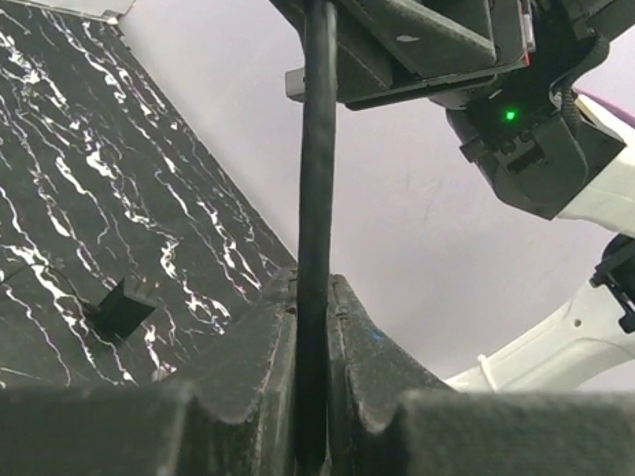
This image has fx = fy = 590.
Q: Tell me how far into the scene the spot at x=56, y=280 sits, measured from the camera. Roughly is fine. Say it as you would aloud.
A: Fifty-four centimetres
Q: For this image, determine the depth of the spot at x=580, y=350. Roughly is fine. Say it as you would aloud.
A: Forty-seven centimetres
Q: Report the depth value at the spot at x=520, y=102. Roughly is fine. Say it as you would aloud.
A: Twenty-seven centimetres
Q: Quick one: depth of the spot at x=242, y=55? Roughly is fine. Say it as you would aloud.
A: Ninety-three centimetres
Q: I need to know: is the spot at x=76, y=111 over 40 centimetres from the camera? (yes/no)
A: Yes
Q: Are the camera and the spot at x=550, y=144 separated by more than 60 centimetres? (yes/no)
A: No
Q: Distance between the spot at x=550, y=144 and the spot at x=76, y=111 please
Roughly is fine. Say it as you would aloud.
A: Sixty-two centimetres
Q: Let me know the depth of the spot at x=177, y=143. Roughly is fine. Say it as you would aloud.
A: Eighty-five centimetres
